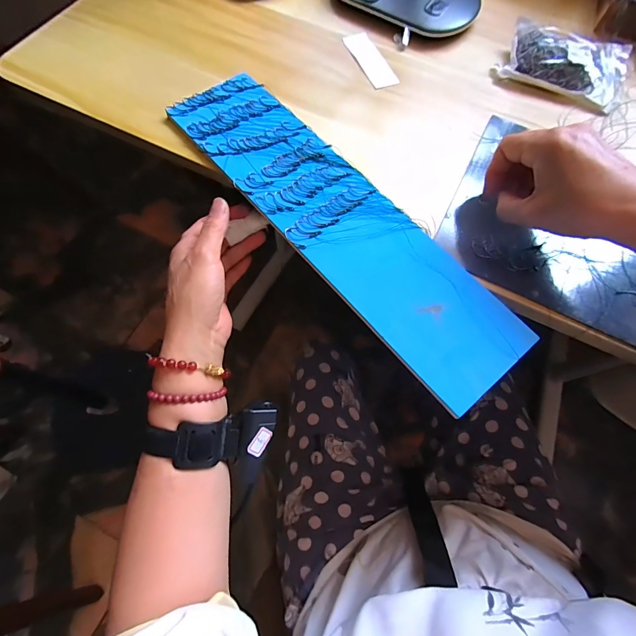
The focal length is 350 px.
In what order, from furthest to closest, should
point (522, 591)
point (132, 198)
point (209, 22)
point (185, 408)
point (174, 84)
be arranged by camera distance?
1. point (132, 198)
2. point (209, 22)
3. point (174, 84)
4. point (522, 591)
5. point (185, 408)

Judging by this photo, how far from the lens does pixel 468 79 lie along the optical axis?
402mm

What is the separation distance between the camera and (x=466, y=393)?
10.33 inches

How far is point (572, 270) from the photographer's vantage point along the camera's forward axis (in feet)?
1.04

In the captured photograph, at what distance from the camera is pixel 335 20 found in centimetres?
43.5

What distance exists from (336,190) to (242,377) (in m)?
0.85

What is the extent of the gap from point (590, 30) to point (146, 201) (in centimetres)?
126.9

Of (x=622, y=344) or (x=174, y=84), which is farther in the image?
(x=174, y=84)

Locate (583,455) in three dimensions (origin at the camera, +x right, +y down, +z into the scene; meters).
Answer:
(0.807, 0.419, 1.057)

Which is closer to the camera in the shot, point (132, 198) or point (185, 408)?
point (185, 408)

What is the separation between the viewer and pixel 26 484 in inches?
36.32

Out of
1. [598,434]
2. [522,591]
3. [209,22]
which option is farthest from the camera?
[598,434]

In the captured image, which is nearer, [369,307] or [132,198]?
[369,307]

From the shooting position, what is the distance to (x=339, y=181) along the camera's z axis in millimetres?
329

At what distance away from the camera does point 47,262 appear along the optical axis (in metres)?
1.16

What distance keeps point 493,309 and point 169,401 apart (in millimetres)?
271

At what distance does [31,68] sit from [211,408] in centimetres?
41.7

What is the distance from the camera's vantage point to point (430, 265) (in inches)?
11.78

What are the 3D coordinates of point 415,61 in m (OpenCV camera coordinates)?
(0.115, -0.304, 0.412)

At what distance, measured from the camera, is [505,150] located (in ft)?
0.97

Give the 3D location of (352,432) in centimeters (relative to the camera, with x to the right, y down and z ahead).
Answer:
(5.2, 17.5, 53.1)

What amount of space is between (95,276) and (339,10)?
1104 mm

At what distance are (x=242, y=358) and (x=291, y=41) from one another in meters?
0.84
